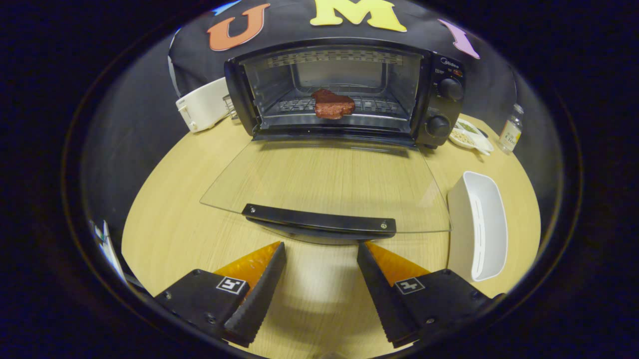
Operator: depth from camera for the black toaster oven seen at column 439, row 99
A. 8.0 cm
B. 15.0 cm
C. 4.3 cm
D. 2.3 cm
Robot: B.
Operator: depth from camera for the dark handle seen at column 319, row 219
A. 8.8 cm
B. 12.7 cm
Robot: B.
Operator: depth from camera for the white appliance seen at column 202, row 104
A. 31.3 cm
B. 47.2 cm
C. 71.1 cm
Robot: A.
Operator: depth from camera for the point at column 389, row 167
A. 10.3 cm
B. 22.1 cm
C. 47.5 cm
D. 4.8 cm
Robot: B.
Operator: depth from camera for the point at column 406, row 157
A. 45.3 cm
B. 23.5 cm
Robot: B.
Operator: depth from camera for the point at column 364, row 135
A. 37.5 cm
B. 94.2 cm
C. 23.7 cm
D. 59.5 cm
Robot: C.
